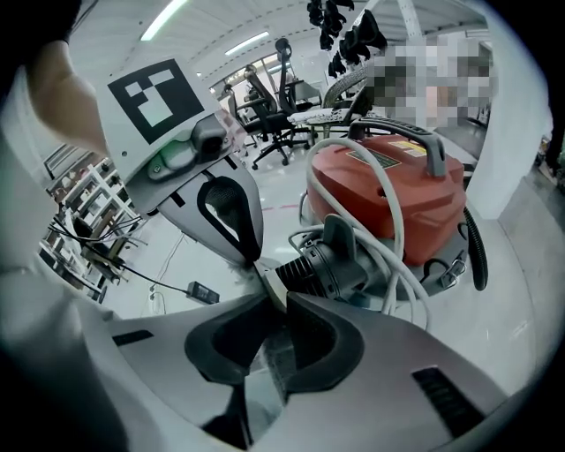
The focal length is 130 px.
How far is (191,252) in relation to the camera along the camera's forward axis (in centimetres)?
78.9

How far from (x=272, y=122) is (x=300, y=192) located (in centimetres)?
66.6

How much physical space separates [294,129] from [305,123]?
4.218ft

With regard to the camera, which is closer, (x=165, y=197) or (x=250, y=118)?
(x=165, y=197)

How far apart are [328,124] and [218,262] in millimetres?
838

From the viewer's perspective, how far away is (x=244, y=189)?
0.455 feet

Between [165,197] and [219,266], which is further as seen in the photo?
[219,266]

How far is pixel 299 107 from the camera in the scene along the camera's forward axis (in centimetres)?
113.1

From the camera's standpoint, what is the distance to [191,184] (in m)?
0.102

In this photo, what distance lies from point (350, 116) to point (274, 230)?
0.611m

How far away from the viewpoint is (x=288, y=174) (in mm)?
1014

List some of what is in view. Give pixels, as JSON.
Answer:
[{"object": "carrying handle", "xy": [415, 137]}, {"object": "vacuum cleaner", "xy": [388, 184]}]

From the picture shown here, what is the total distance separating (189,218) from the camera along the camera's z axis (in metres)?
0.100

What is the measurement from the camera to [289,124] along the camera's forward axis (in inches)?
38.15

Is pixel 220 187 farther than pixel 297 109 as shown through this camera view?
No

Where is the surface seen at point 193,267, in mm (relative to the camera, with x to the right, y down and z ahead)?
(-550, 256, 703)

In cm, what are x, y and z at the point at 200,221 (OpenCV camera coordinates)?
(-7.3, -0.4, 10.6)

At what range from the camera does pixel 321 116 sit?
1.286 ft
